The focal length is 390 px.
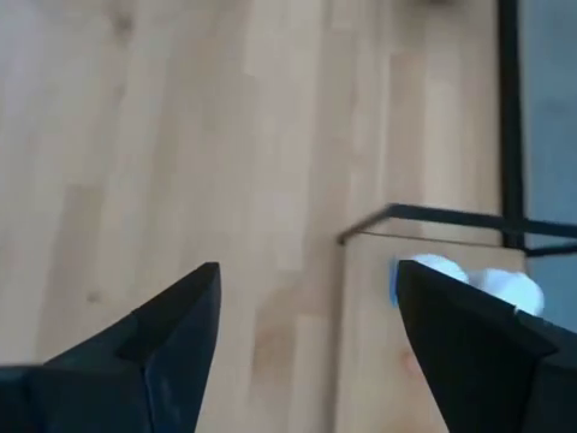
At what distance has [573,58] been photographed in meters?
1.565

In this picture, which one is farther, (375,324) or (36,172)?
(36,172)

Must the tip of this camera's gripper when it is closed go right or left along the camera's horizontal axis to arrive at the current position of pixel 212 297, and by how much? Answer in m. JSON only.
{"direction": "left", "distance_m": 0.024}

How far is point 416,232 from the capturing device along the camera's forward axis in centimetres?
47.6

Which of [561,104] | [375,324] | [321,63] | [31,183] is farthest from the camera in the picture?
[561,104]

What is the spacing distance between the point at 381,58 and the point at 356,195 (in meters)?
0.190

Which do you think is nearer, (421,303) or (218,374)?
(421,303)

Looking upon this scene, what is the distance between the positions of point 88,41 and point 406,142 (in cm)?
42.2

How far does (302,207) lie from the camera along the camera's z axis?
18.39 inches

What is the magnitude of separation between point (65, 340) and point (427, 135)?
1.611 feet

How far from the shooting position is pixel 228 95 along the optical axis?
483 millimetres

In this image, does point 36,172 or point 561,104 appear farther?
point 561,104

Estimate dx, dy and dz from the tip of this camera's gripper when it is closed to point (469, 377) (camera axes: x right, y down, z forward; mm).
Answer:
(29, 13, -34)

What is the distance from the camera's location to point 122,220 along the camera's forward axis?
441mm

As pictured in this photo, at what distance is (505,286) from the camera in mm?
343

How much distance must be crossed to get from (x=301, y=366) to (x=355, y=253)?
0.461 ft

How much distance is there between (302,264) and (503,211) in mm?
260

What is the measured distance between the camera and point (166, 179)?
45.5 cm

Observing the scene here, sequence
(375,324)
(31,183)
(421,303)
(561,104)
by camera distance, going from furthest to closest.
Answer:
1. (561,104)
2. (31,183)
3. (375,324)
4. (421,303)

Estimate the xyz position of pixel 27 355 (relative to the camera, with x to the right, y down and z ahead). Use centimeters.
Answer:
(-28.2, 15.0, 40.5)

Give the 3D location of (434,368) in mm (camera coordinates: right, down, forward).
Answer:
(33, 34, 88)

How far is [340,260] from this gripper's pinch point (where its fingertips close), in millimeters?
357

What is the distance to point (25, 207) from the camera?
432 mm

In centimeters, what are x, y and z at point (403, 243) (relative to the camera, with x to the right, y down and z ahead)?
(12.3, 2.9, 42.5)

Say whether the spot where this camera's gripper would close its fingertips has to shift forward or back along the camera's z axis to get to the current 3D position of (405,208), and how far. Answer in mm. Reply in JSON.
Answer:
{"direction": "forward", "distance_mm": 180}

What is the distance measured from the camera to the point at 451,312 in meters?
0.080

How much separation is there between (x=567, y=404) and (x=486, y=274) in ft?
1.144
